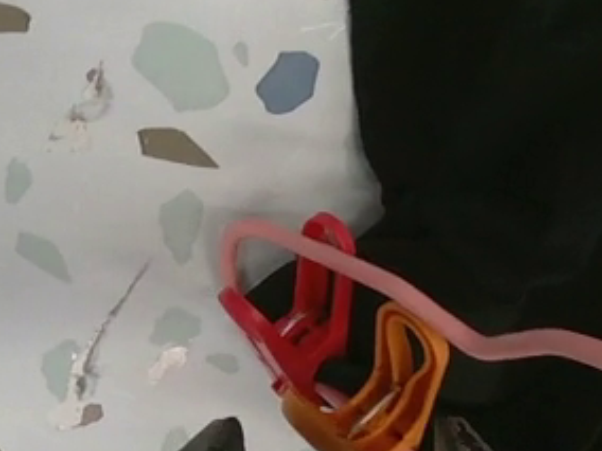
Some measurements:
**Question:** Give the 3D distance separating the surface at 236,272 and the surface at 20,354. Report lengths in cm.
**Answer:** Around 5.3 cm, point to point.

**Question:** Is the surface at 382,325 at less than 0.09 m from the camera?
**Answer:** nope

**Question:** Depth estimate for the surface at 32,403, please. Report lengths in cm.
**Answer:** That's 20.1 cm.

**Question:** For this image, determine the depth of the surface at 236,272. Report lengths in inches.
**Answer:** Roughly 7.9 in from the viewpoint.

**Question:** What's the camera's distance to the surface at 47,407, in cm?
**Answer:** I'd estimate 20.2 cm.

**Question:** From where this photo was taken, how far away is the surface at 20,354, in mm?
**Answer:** It's about 197 mm away.

